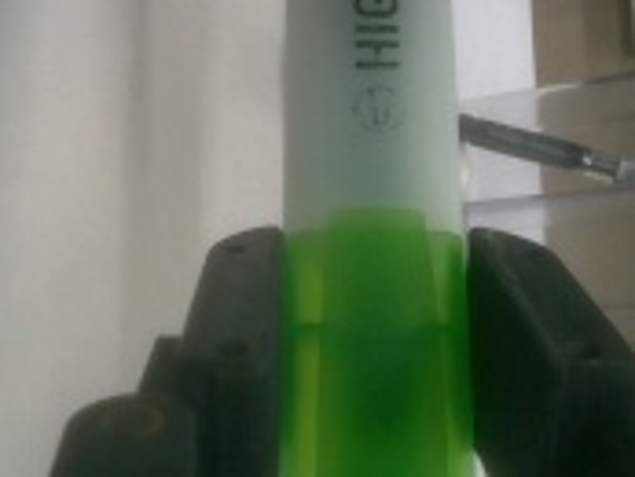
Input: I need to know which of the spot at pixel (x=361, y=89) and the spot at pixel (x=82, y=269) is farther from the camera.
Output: The spot at pixel (x=82, y=269).
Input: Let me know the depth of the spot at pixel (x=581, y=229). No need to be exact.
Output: About 28 cm.
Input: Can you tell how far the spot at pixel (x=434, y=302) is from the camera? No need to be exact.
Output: About 8 cm.
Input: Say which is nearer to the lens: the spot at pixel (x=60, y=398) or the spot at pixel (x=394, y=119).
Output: The spot at pixel (x=394, y=119).
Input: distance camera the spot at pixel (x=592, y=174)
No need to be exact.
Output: About 28 cm.
